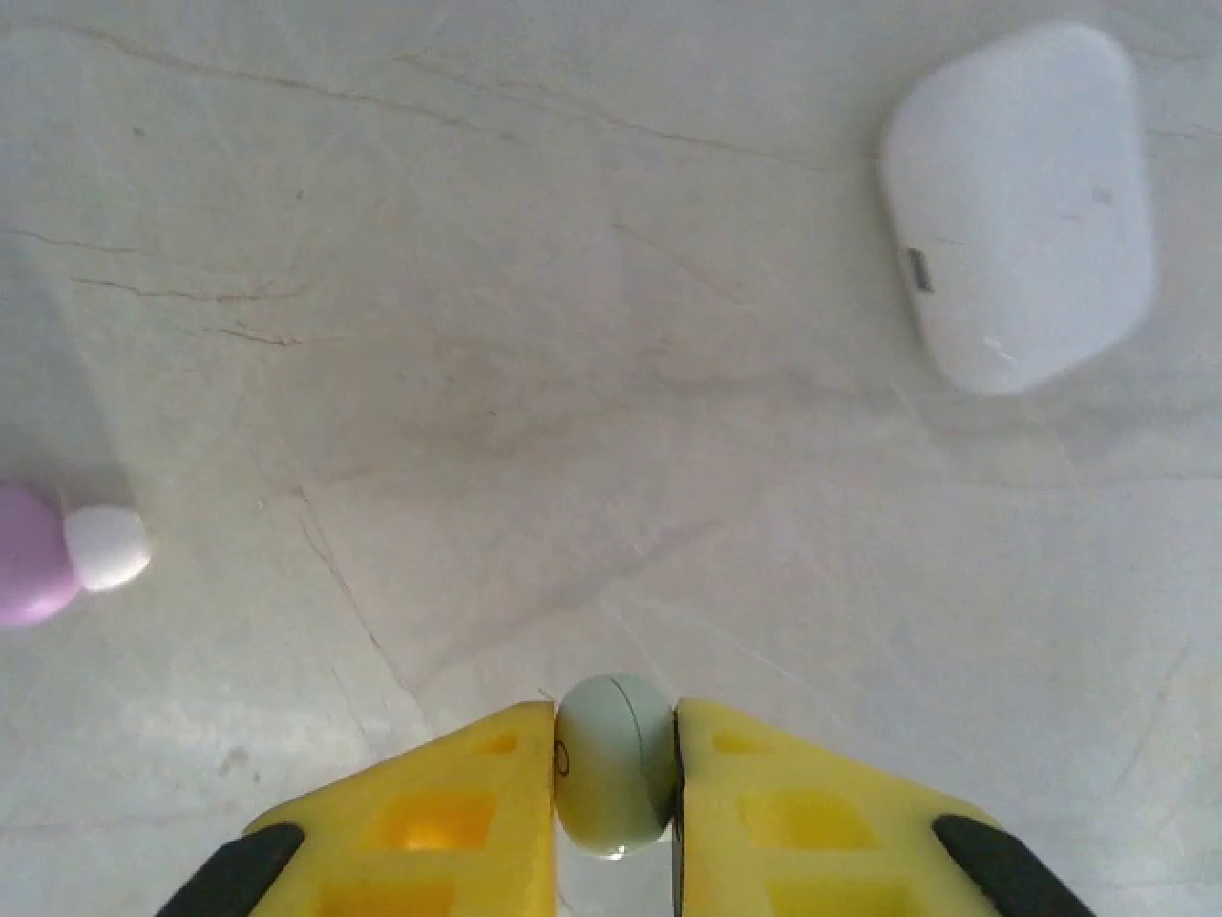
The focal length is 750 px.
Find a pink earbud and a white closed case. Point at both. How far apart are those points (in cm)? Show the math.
Pink earbud: at (52, 553), depth: about 10.2 cm
White closed case: at (1018, 203), depth: about 12.3 cm
Gap across the image: about 15.5 cm
Depth gap = 12.3 - 10.2 = 2.1 cm
Total distance = sqrt(gap across the image^2 + depth gap^2) = sqrt(15.5^2 + 2.1^2) = 15.6 cm
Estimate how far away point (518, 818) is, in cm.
6.4
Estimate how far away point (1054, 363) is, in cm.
13.5
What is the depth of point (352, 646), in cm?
12.9
